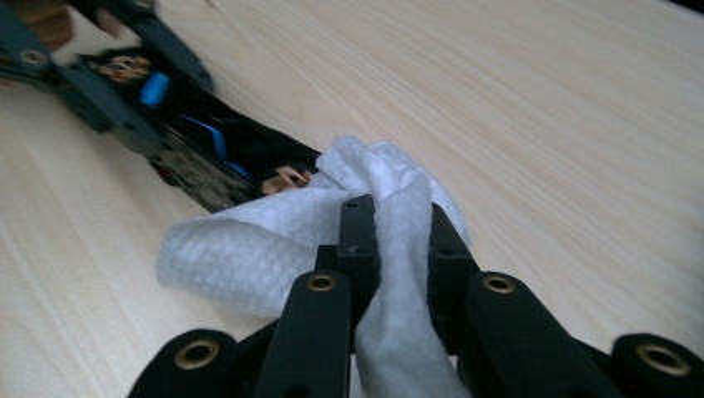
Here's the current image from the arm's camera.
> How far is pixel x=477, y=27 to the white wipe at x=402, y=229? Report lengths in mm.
Straight line: 275 millimetres.
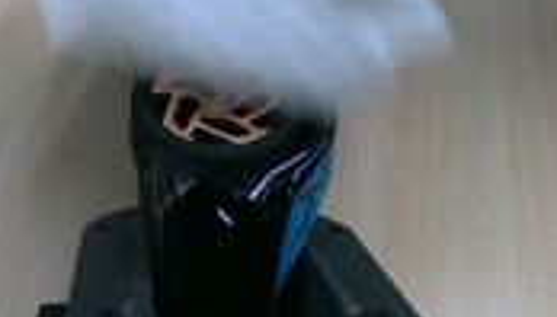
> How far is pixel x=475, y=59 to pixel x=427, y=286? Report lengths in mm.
Straight line: 85 millimetres.
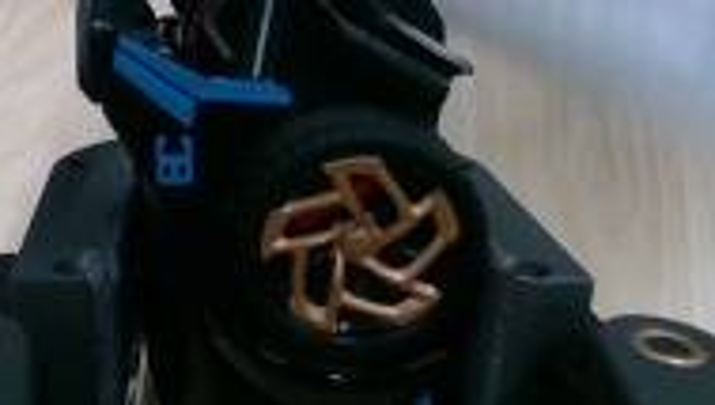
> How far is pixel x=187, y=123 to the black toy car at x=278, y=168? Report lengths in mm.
Straight line: 10 millimetres.
